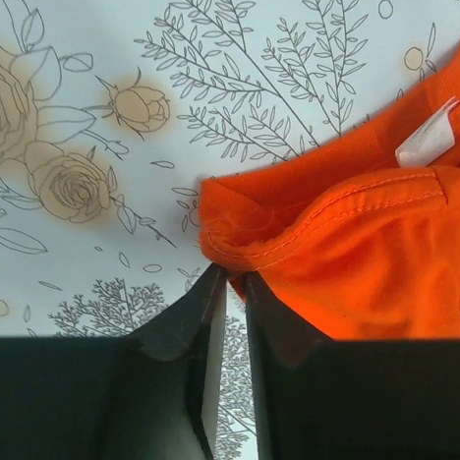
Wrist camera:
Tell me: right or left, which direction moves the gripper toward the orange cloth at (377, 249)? right
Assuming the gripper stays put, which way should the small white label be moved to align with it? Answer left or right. left
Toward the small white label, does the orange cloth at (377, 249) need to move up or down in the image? up
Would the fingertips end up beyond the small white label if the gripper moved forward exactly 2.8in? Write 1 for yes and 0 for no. 1
